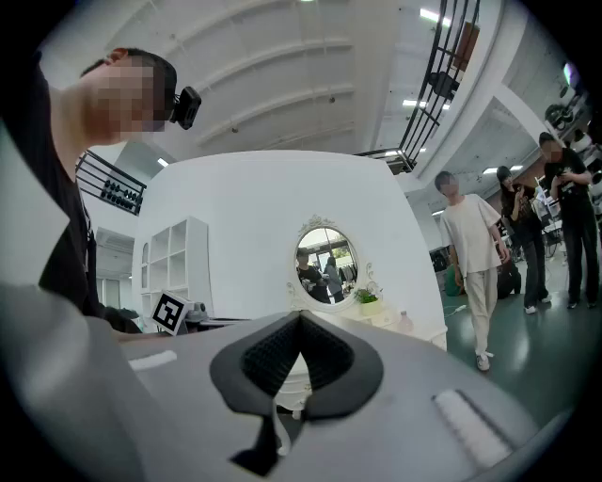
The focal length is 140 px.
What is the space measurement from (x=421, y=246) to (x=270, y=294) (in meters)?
1.039

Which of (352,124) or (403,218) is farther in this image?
(352,124)

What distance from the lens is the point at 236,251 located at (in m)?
0.736

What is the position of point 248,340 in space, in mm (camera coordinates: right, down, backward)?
(-29, 56, -67)

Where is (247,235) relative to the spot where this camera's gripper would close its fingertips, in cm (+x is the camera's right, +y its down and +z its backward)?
(-28.9, -7.6, -65.8)

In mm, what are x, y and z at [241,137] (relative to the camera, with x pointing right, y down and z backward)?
(-1440, -2470, -2860)

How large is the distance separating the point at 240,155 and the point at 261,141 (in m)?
2.816

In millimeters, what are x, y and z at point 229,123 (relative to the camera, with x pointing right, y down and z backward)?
(-1639, -2654, -2506)

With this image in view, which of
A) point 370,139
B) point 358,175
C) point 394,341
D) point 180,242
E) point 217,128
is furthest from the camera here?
point 370,139

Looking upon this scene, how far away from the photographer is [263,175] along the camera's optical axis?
0.909m

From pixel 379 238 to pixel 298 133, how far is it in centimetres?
352.9

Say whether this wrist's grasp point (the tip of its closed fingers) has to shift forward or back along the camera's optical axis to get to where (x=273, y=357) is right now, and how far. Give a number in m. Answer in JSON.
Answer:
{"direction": "back", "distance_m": 0.033}

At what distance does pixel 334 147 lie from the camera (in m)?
3.551

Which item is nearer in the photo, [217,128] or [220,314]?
[220,314]

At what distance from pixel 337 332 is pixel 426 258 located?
3.650ft

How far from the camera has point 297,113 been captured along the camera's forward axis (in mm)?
2668

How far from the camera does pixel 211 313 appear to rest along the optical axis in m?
0.659

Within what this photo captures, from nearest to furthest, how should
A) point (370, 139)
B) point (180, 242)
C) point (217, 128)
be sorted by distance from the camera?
1. point (180, 242)
2. point (217, 128)
3. point (370, 139)

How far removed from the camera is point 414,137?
2.412m

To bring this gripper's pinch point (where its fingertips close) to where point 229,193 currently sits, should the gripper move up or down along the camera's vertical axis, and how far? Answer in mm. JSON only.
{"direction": "up", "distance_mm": 356}

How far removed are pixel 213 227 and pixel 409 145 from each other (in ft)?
14.184

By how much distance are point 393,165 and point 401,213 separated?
2938 mm

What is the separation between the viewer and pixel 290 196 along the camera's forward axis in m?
0.864

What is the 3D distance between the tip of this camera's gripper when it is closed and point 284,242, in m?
0.662

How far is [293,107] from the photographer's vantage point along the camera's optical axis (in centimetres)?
254.1

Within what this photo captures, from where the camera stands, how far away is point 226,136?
2.730m

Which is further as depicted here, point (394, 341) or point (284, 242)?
point (284, 242)
